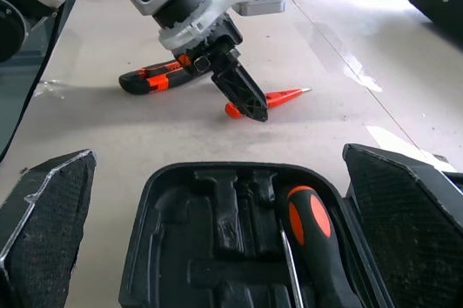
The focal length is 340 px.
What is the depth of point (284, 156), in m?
0.309
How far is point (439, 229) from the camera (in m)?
0.063
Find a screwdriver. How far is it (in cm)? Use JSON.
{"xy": [313, 229], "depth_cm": 22.0}
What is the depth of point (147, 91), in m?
0.361
